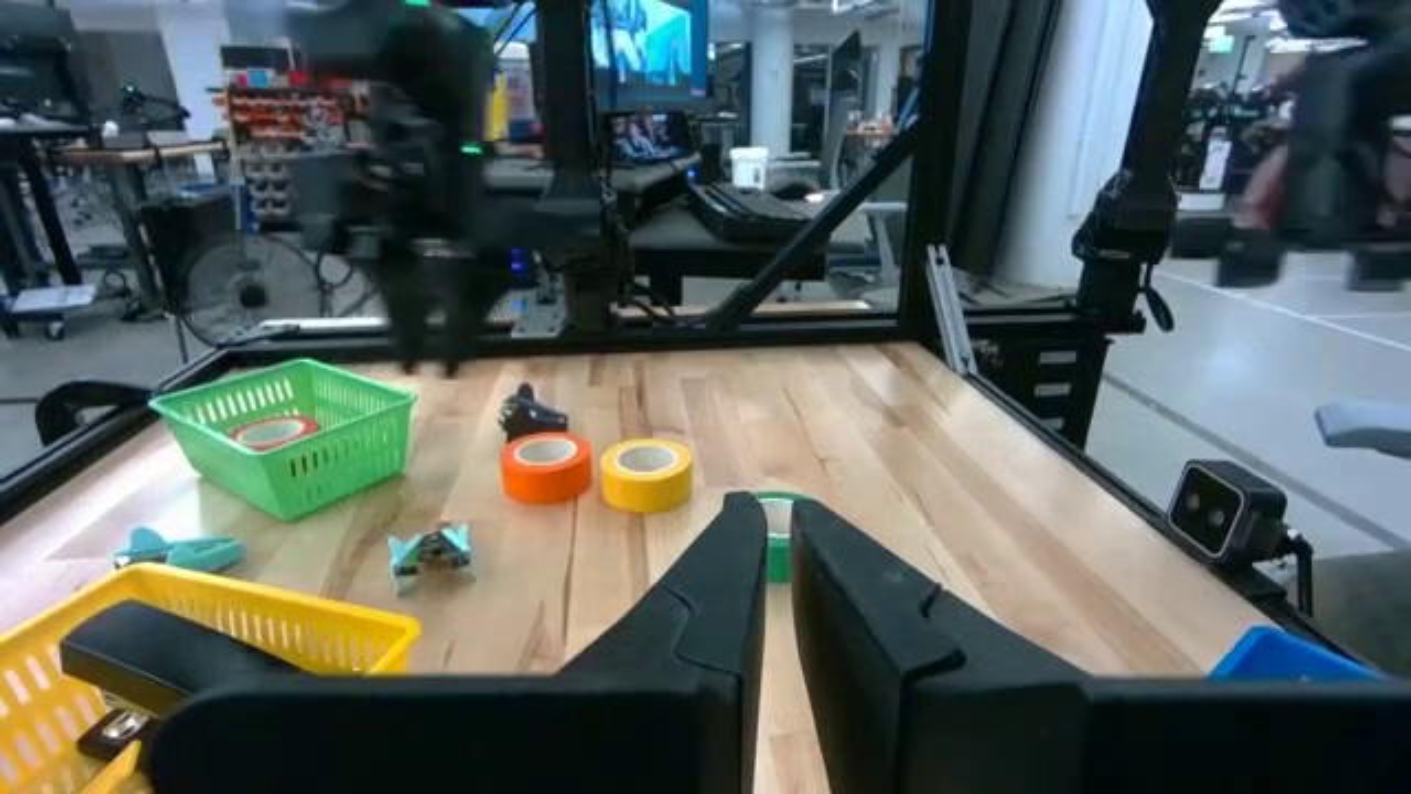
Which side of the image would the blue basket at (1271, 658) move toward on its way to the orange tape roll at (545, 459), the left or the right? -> Left
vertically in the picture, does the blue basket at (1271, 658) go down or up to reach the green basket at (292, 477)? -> Up
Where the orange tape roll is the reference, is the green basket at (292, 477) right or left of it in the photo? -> Left
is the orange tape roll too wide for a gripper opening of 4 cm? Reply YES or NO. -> YES
